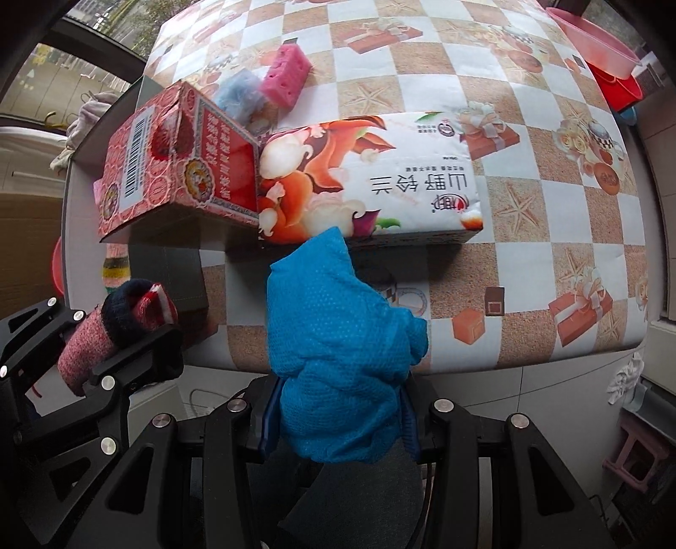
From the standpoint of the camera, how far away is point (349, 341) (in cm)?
6.7

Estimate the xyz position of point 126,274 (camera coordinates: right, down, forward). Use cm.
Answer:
(-27.7, -1.8, 25.3)

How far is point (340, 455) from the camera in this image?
0.229 ft

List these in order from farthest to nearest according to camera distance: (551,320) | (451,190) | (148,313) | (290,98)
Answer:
1. (290,98)
2. (551,320)
3. (451,190)
4. (148,313)

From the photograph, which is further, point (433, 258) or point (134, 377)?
point (433, 258)

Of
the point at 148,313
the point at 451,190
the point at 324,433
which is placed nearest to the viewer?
the point at 324,433

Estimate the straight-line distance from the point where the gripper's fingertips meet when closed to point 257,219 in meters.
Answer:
0.11

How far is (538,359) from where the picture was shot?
0.19 metres

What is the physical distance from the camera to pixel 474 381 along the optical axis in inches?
28.66

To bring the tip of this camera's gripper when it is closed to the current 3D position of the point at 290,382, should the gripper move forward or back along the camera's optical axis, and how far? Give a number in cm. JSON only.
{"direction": "back", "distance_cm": 5.3}

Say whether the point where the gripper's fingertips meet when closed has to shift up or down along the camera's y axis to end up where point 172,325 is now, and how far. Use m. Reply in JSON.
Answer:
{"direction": "up", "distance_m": 0.019}

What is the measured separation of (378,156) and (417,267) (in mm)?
100

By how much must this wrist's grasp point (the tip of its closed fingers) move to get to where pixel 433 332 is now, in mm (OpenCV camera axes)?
(77, 0, 79)

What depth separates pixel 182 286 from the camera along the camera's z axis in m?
0.22

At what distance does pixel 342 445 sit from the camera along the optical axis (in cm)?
6.9

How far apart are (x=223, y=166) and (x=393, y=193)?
105 millimetres

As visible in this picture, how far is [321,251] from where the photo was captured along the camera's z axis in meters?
0.09

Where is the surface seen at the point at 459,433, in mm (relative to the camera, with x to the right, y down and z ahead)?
(35, 42, 62)

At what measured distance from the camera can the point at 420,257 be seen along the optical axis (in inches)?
8.34

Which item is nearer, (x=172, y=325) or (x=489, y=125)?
(x=172, y=325)

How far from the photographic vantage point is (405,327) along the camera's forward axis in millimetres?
74

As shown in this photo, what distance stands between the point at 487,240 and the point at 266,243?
183 millimetres

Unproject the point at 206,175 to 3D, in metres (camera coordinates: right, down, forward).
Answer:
(-0.070, -0.060, 0.114)

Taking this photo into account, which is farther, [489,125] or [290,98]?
[290,98]

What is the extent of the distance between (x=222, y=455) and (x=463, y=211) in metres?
0.17

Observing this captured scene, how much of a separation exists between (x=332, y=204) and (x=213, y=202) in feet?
0.24

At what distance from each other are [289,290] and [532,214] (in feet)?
0.77
